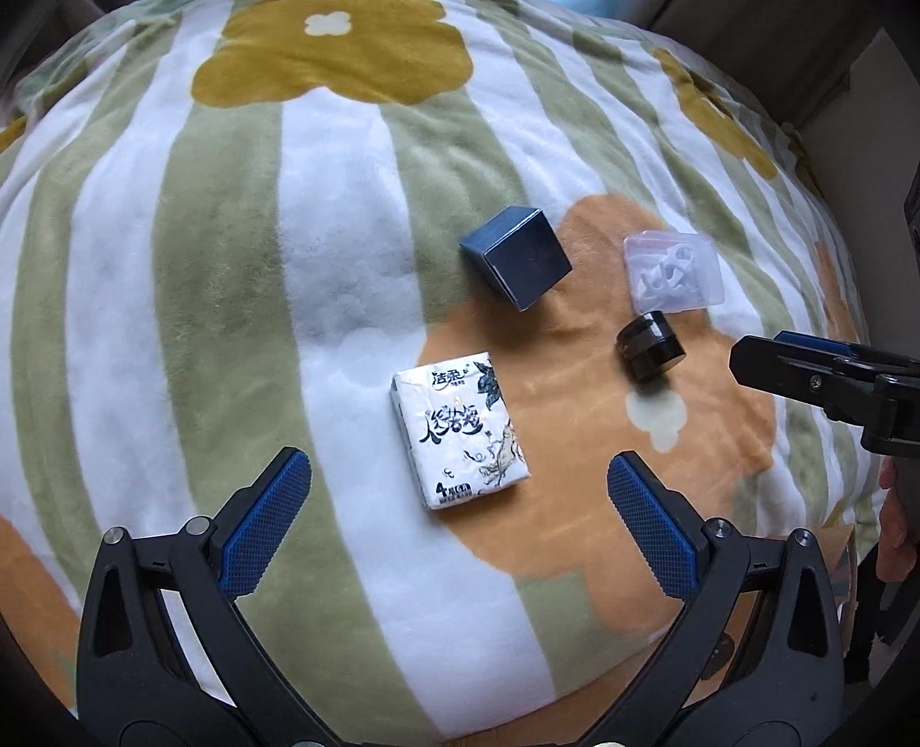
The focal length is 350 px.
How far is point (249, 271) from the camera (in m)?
0.147
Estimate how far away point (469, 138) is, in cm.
19.4
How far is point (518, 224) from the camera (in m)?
0.160
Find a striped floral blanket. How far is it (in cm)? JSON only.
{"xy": [172, 288], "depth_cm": 13.1}
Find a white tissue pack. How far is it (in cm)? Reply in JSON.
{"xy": [457, 427], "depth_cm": 14.2}
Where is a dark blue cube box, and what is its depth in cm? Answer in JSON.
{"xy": [514, 255], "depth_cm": 16.2}
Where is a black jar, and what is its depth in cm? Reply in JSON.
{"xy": [650, 345], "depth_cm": 17.7}
